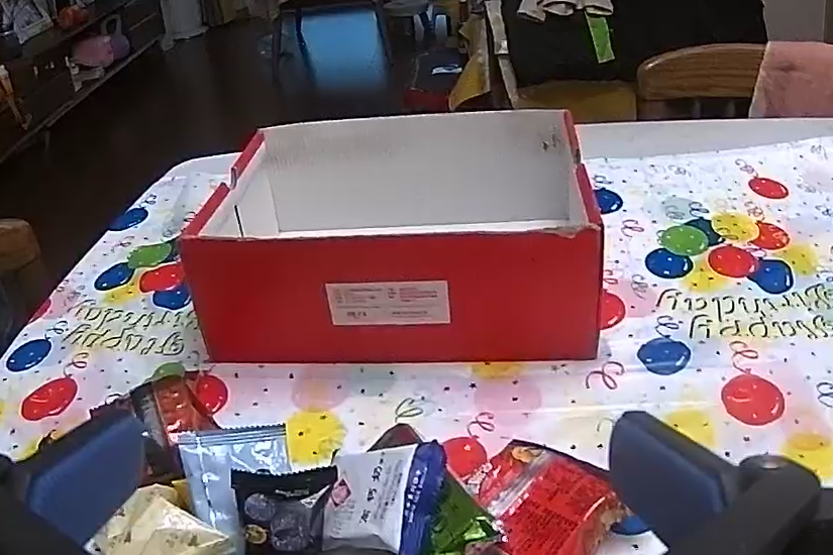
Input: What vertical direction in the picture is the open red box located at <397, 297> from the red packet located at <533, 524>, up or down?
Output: Up
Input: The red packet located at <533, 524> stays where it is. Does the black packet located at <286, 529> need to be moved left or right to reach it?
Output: Right
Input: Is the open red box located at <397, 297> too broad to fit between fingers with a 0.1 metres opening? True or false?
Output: True
